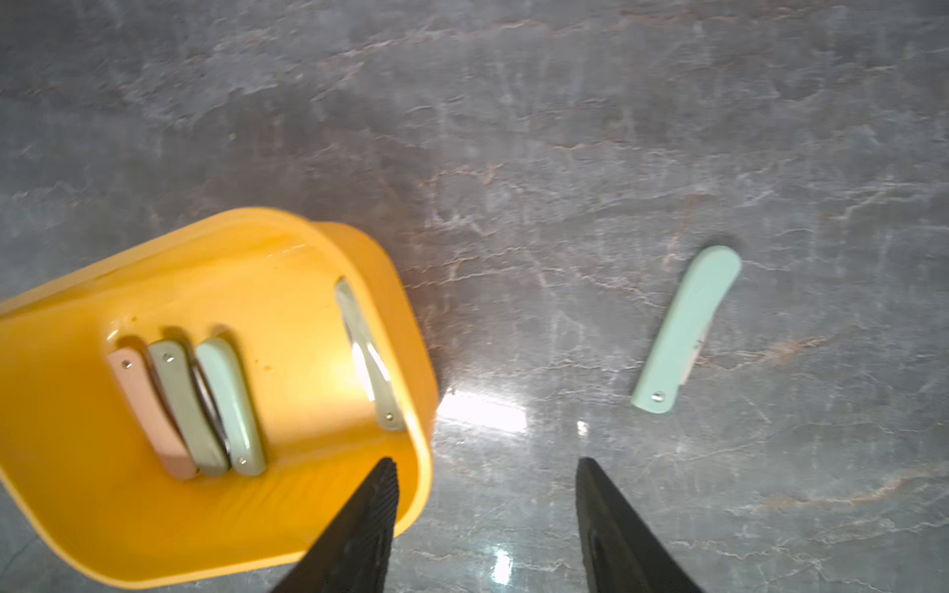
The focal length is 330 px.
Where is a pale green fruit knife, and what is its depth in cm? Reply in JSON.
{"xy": [716, 264], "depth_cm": 17.6}
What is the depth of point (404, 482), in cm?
17.5
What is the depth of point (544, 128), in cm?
17.7
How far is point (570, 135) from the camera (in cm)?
17.6
